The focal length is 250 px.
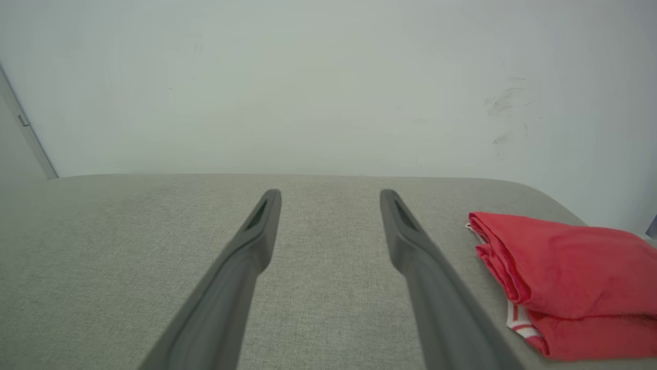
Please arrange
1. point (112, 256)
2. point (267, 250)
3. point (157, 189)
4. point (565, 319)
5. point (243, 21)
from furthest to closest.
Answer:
1. point (243, 21)
2. point (157, 189)
3. point (112, 256)
4. point (565, 319)
5. point (267, 250)

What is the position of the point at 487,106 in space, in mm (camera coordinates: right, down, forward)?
(388, -183, 594)

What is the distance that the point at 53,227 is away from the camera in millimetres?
353

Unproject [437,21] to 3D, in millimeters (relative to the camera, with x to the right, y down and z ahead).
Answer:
(241, -349, 532)

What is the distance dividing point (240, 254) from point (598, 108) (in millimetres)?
861

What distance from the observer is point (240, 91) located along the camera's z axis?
646mm

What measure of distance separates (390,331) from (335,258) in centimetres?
9.3

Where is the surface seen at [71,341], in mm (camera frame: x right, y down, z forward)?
(-226, 142, 205)

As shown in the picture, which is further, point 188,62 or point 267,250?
point 188,62

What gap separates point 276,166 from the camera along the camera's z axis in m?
0.726

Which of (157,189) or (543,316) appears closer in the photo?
(543,316)

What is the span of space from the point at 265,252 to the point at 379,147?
61.9 cm

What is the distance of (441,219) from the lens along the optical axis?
348 millimetres

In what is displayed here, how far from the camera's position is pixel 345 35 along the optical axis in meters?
0.565

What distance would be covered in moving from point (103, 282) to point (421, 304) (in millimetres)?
336

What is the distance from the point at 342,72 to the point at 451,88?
0.861ft

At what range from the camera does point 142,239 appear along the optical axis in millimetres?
321

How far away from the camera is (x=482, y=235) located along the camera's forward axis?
11.75 inches

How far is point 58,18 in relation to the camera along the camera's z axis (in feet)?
2.005

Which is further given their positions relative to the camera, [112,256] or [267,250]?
[112,256]

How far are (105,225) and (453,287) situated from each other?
457mm

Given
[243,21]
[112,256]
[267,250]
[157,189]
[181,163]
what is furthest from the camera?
[181,163]

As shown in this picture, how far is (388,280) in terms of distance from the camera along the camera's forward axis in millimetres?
254
